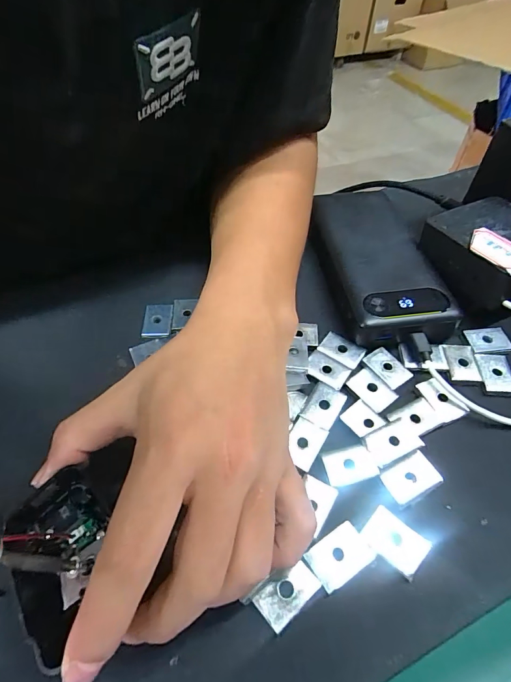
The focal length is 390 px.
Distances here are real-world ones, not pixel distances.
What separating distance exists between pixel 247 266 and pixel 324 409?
9.6 cm

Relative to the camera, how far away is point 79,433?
0.588ft

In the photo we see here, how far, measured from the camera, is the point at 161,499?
0.14 meters

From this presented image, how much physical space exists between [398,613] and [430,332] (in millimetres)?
163

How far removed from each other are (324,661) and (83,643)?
0.10 metres

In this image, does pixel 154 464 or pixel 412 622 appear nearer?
pixel 154 464

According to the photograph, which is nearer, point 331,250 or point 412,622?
point 412,622

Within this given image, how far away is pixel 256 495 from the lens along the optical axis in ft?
0.53

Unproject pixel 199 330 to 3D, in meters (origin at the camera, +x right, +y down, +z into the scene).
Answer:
(-0.028, -0.005, 0.192)

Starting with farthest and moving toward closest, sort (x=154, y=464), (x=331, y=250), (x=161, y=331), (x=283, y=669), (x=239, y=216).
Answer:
1. (x=331, y=250)
2. (x=161, y=331)
3. (x=239, y=216)
4. (x=283, y=669)
5. (x=154, y=464)

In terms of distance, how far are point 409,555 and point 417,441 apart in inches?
2.31

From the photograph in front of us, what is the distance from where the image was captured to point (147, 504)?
0.14 metres

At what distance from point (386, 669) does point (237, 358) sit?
14.4 cm

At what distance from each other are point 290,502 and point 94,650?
0.09 meters

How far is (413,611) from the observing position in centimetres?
17.4

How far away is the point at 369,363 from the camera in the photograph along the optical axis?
253 millimetres

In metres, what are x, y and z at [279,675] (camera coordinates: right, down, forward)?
(0.010, 0.141, 0.163)

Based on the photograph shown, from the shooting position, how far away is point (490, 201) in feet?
1.00

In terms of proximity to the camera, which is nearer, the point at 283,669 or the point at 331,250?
the point at 283,669

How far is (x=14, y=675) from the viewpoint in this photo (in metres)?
0.16

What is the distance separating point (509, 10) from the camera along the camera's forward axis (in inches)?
61.15

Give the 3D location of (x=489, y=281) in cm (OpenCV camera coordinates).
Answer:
(15.8, -4.0, 26.3)

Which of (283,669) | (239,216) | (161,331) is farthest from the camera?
(161,331)
